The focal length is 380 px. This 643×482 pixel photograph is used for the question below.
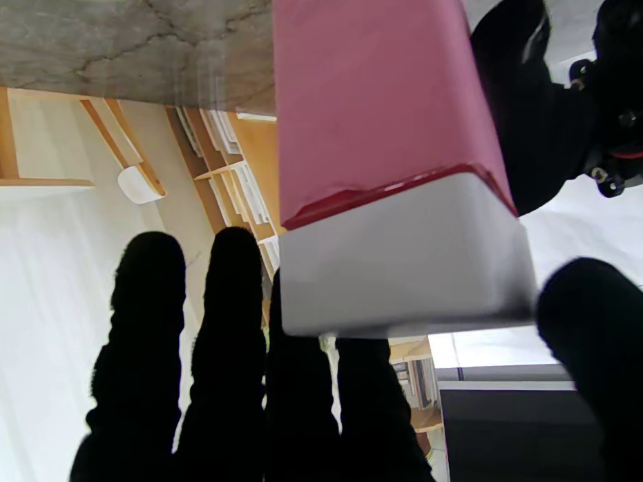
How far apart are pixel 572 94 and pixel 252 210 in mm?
443

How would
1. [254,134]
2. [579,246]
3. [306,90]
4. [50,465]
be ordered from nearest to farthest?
[306,90] → [50,465] → [254,134] → [579,246]

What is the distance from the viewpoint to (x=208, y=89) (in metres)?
0.49

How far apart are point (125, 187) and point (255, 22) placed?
233 mm

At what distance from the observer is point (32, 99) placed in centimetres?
39.1

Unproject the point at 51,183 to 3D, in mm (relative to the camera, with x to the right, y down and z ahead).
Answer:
(-276, -59, 375)

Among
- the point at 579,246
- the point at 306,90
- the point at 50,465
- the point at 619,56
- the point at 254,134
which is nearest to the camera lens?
the point at 306,90

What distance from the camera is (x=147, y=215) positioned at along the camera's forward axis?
0.44 metres

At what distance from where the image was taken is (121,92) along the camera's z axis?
44.7 centimetres

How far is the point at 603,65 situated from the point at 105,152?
461 mm

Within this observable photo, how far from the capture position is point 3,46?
1.011ft

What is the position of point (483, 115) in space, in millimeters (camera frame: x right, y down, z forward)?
(42, -33, 100)

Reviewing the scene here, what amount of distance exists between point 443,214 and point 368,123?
0.105 feet

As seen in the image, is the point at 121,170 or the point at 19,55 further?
the point at 121,170

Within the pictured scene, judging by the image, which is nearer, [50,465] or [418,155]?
[418,155]

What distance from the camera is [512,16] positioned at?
0.11m

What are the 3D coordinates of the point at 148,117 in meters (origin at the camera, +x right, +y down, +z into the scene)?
(-0.229, -0.164, 0.493)

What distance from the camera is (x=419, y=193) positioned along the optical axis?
0.09 metres

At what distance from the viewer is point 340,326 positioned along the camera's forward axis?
0.10 metres

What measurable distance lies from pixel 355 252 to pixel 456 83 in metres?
0.05

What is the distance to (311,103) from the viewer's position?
0.11 m
